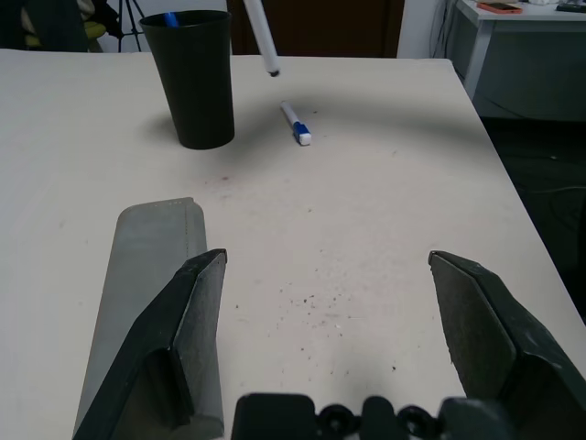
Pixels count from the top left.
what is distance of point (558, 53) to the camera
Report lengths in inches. About 60.7 in from the camera.
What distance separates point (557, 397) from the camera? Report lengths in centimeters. 6.6 cm, roughly.
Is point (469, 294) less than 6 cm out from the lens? No
